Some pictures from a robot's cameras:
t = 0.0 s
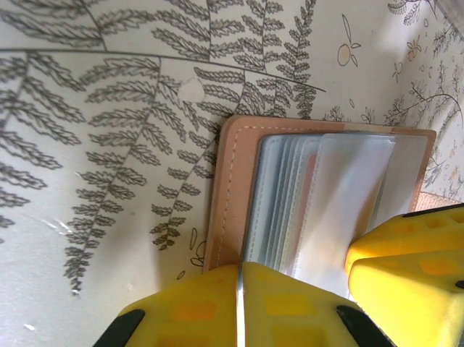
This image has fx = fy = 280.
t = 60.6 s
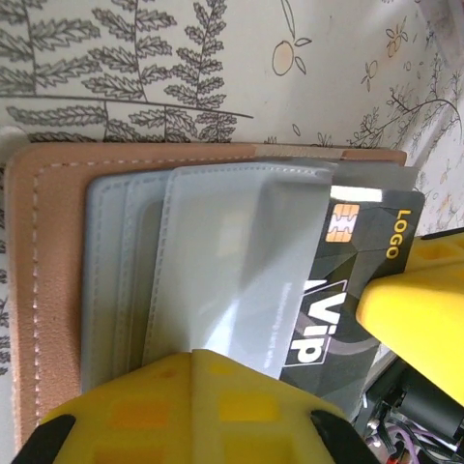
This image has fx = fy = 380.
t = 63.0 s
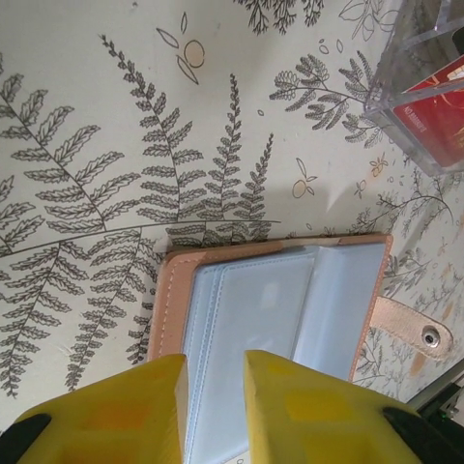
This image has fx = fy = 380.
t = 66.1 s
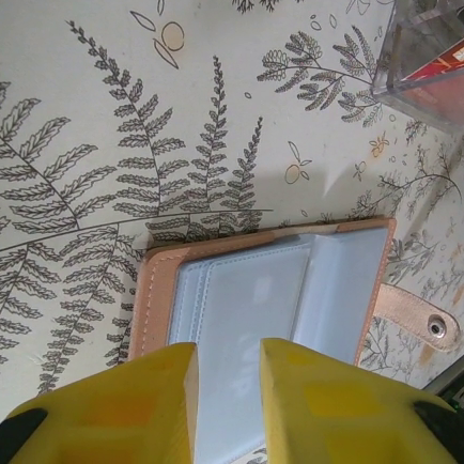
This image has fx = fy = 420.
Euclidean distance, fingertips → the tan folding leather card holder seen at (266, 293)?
That's about 6.4 cm.
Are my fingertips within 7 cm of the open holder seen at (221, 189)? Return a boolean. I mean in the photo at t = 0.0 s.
True
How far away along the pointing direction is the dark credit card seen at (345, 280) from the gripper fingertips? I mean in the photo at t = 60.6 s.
Approx. 2.6 cm.
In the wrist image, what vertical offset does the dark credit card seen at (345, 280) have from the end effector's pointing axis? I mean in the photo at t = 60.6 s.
I'd say 1.0 cm up.
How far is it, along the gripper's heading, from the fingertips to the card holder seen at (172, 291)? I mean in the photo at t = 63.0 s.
Roughly 3.1 cm ahead of the tips.
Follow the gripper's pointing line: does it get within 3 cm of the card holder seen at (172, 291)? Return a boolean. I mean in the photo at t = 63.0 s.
True
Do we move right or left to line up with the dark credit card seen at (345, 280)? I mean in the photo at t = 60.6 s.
I'd say right.
